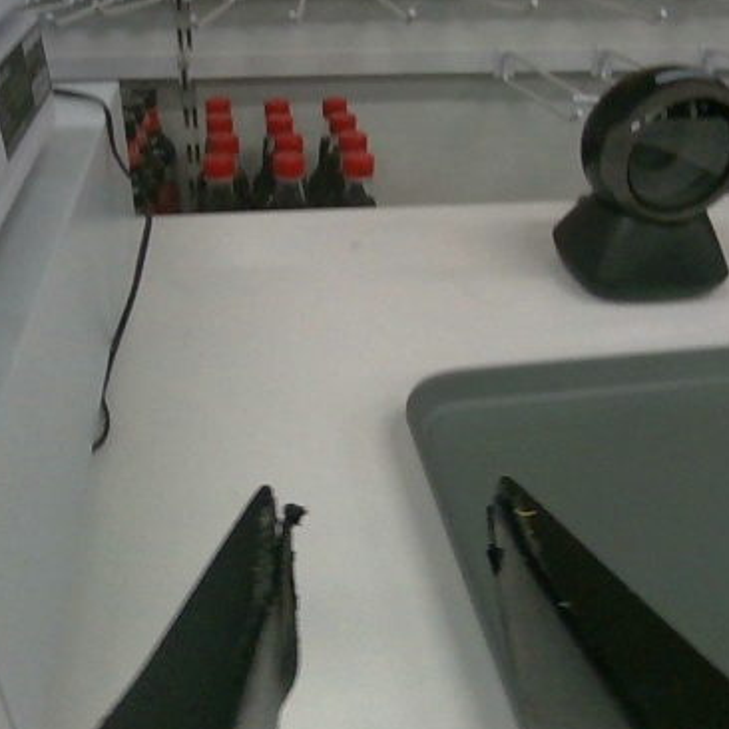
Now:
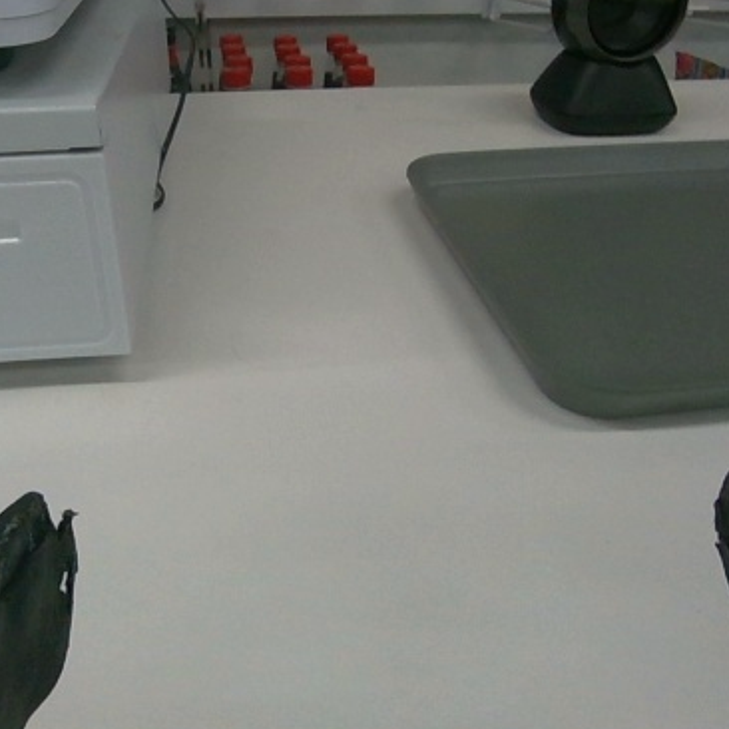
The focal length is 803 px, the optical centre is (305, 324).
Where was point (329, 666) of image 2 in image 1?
out of view
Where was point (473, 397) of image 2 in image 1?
out of view
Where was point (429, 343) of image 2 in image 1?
out of view
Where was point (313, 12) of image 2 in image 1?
[308, 72]
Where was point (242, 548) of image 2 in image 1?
out of view
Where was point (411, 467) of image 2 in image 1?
out of view
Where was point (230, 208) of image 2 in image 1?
[186, 442]
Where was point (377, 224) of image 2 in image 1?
[366, 478]
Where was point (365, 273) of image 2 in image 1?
[348, 588]
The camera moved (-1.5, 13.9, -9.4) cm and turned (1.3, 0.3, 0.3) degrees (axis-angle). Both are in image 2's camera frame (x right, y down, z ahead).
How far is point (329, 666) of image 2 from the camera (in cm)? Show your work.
In image 1: out of view, so can't triangulate
Estimated depth ≈ 21.0 cm
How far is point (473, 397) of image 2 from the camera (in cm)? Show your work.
In image 1: out of view, so can't triangulate
Estimated depth ≈ 31.5 cm
